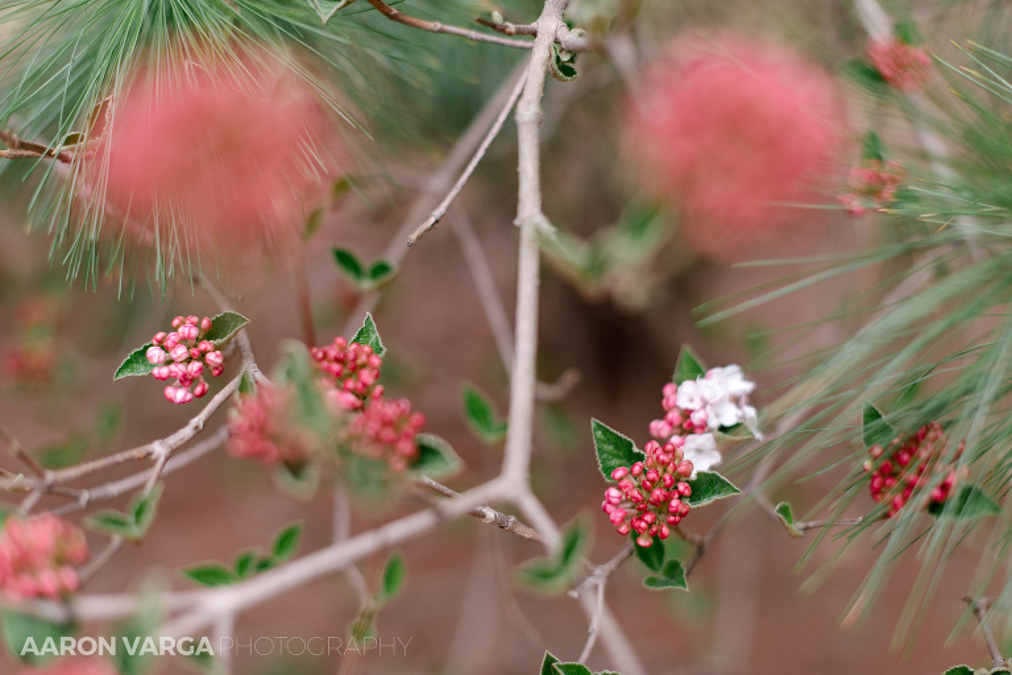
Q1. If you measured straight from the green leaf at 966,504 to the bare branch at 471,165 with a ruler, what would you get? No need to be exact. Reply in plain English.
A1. 22 centimeters or so.

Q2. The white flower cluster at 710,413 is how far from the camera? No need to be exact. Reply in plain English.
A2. It's 37 centimeters away.

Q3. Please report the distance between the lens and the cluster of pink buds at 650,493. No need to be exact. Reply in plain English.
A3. Depth: 34 centimeters.

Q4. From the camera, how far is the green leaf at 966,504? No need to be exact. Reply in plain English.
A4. I'd estimate 34 centimeters.

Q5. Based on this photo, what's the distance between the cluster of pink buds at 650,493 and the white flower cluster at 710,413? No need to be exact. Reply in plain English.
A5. Roughly 5 centimeters in a straight line.

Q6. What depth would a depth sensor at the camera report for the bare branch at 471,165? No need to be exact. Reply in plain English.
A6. Estimated at 34 centimeters.

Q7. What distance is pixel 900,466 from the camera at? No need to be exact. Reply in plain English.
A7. Somewhere near 35 centimeters.

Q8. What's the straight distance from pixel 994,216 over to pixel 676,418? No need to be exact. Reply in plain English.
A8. About 15 centimeters.

